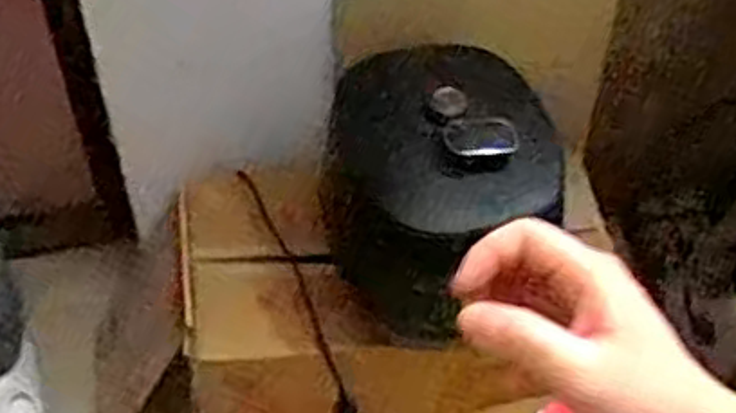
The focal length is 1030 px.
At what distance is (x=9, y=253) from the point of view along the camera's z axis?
1.53 metres

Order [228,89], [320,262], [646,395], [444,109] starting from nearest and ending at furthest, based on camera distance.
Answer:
[646,395] < [444,109] < [320,262] < [228,89]

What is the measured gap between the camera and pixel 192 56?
148.8 cm

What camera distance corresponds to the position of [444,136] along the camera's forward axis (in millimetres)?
1194

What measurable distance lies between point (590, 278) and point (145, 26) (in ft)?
3.66

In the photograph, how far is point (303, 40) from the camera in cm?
148.0

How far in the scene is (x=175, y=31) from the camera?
1.46m

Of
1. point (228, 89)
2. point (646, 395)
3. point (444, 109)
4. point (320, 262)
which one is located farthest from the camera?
point (228, 89)

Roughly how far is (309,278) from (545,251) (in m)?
0.94

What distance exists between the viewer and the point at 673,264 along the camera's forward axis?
1.71 m

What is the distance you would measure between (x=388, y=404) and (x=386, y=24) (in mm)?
530

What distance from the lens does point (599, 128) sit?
1596 mm

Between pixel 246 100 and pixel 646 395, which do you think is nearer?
pixel 646 395

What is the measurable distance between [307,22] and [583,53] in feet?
1.34

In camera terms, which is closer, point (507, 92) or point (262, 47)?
point (507, 92)

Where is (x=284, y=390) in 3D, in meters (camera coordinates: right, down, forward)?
(-0.109, 0.242, 1.378)

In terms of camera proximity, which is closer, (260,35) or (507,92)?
(507,92)

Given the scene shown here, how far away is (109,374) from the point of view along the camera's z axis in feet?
4.84

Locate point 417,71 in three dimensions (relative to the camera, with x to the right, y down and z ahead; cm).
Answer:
(6.3, -16.9, 128.0)

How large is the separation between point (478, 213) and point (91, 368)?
0.67 metres

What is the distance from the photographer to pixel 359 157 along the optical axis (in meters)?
1.34

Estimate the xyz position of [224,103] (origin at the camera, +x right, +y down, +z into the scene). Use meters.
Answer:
(-0.211, -0.153, 1.548)

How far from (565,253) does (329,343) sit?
0.91 m
